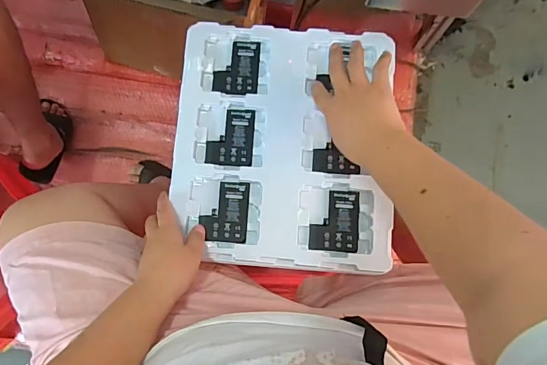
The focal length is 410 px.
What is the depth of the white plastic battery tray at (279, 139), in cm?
53.1
